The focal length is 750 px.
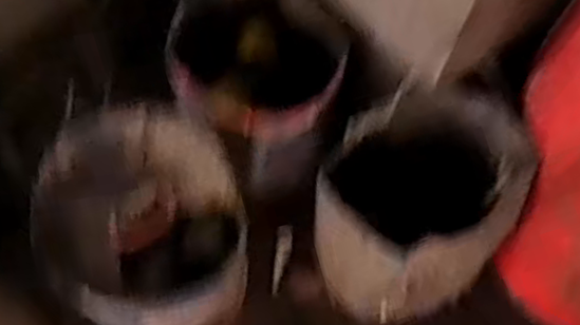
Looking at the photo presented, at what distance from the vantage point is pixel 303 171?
1.153m

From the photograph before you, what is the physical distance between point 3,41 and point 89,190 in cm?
47.2

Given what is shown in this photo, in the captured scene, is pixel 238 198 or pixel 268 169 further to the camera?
pixel 268 169

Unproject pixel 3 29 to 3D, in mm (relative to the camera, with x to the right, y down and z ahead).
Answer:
(-475, -222, 1244)

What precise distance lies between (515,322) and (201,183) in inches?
23.56

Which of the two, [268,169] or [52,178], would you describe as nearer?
[52,178]

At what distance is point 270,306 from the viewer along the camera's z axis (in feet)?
3.984

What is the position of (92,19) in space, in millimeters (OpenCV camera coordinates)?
(-336, -243, 1273)

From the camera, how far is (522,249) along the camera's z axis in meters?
1.104

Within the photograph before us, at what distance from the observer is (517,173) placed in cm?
99.6

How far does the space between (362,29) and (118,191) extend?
387mm

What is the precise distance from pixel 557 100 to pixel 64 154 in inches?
23.92

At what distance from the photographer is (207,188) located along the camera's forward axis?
93.8cm

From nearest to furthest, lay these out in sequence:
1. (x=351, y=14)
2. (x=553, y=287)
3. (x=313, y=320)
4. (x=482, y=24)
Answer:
(x=482, y=24) < (x=351, y=14) < (x=553, y=287) < (x=313, y=320)

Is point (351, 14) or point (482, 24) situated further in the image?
point (351, 14)

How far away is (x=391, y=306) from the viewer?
1.143 meters

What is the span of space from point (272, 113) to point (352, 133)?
0.234 m

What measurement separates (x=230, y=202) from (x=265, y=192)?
0.217 metres

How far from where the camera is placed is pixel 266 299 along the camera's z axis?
1213mm

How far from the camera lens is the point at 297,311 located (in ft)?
4.015

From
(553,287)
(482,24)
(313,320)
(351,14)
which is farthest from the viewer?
(313,320)

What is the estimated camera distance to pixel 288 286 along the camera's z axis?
4.025 feet

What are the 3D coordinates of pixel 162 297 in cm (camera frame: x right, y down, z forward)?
(-15.9, 16.8, 93.3)
